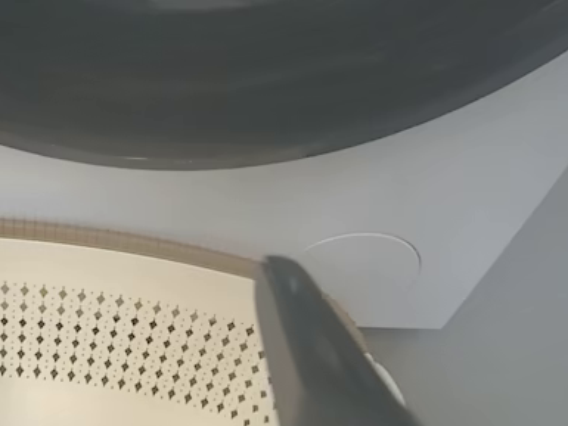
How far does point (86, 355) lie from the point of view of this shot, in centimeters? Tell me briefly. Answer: I'd say 45.7 centimeters.
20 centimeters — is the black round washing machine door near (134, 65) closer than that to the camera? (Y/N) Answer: N.
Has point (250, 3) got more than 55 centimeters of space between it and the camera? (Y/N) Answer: N.
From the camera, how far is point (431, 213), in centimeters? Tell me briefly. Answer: About 47.4 centimeters from the camera.
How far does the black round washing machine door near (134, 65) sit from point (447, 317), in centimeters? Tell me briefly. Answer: It's about 35.9 centimeters.
